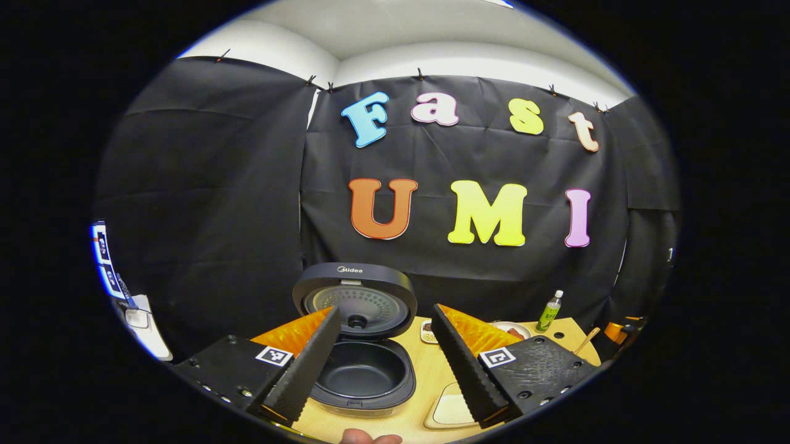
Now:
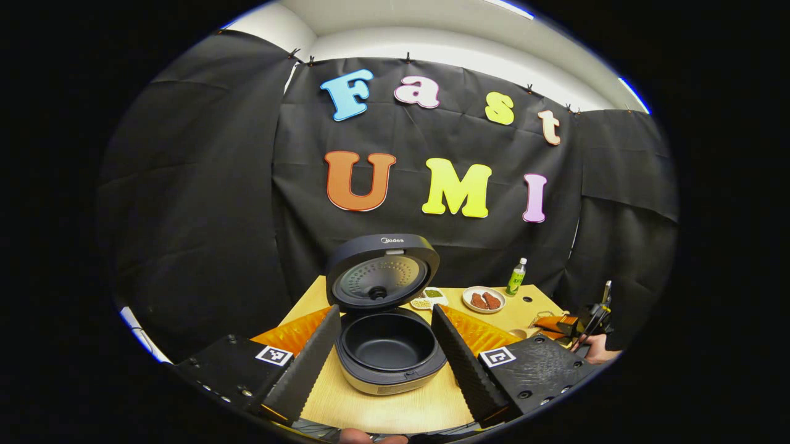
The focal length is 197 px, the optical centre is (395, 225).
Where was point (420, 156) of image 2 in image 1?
[444, 179]
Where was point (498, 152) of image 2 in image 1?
[532, 167]
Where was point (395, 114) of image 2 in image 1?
[414, 135]
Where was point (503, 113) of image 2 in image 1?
[530, 121]
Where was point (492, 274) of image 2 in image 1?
[527, 309]
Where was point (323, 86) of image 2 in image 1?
[343, 113]
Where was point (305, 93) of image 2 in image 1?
[328, 121]
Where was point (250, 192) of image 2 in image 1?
[278, 216]
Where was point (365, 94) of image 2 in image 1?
[383, 117]
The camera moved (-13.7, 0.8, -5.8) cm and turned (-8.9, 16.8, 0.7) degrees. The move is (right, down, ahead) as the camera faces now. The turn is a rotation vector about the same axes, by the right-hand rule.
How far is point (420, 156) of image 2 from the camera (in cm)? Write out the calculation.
In image 1: (444, 179)
Lens distortion: too large to triangulate
Depth ~ 81.6 cm
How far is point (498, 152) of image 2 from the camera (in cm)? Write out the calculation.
In image 1: (532, 167)
Lens distortion: too large to triangulate
Depth ~ 82.9 cm
